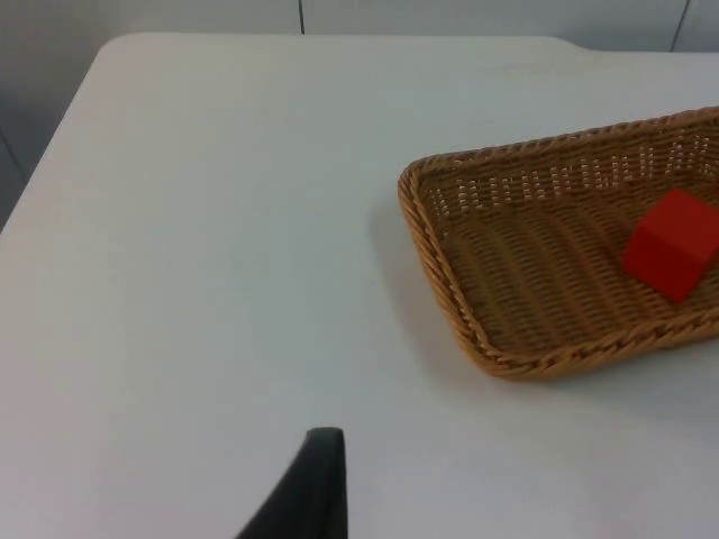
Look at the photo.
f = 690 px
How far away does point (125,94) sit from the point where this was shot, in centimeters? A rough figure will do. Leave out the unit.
70

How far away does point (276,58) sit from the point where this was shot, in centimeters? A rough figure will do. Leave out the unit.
74

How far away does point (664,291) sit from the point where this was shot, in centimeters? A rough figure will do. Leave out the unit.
50

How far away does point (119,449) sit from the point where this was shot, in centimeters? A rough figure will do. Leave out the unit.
44

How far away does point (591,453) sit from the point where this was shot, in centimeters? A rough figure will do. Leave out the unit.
43

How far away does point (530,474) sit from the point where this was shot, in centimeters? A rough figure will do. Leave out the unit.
42

